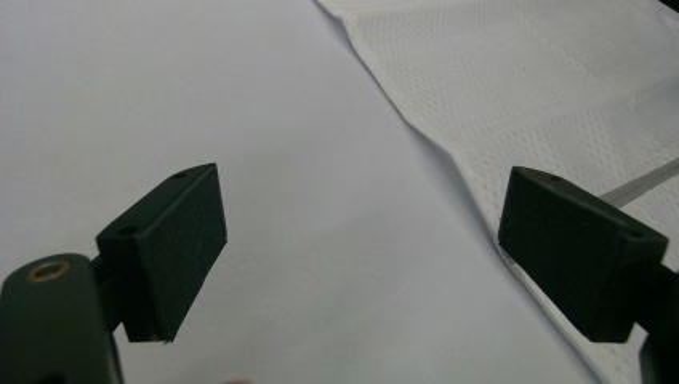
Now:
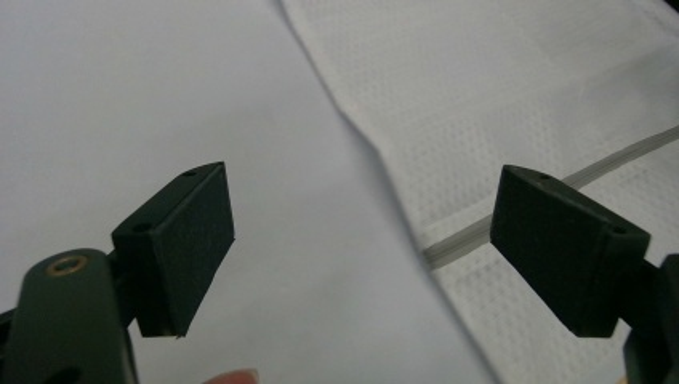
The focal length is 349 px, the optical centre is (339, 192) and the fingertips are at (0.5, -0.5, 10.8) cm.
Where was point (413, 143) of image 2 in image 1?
[481, 149]
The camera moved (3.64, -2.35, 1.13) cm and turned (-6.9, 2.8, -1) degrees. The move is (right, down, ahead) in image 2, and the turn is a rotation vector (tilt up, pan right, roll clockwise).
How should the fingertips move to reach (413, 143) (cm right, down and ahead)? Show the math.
Match in image 1: (481, 149)
Lens distortion: small
Corrected for the turn = (481, 149) rotated by (6.9, -2.8, 1) degrees = (465, 109)
Disparity in x = 465 − 413 = 52 px
Pixels from centre = 465 − 339 = 126 px
Depth = (focal length × move right − pixels from centre × move ahead) / disparity = (349 × 3.64 − 126 × 1.13) / 52 = (1270.36 − 142.38) / 52 = 1127.98 / 52 = 21.7 cm
Right of the camera = (x − centre x) × depth / focal length = (413 − 339) × 21.7 / 349 = 4.6 cm
Down from the camera = (y − centre y) × depth / focal length = (143 − 192) × 21.7 / 349 = -3.0 cm
Offset = (right, down, depth) − fingertips = (4.6, -3.0, 21.7) − (0.5, -0.5, 10.8) = (4.1, -2.5, 10.9) cm
Is that point where the fingertips would close? no
